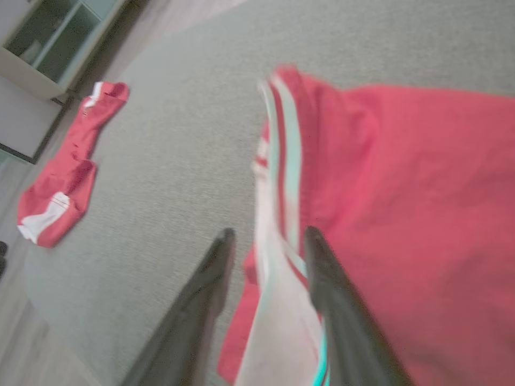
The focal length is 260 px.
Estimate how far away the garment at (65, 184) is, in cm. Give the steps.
Physical size ≈ 27.8 cm
Endpoints: (30, 239), (128, 87)
Apparent size = √((128 - 30)² + (239 - 87)²) = 181 px
Depth = focal length · physical size / apparent size = 260 · 27.8 / 181 = 39.9 cm
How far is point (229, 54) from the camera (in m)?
0.302
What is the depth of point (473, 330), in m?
0.100
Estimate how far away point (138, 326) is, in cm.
23.0
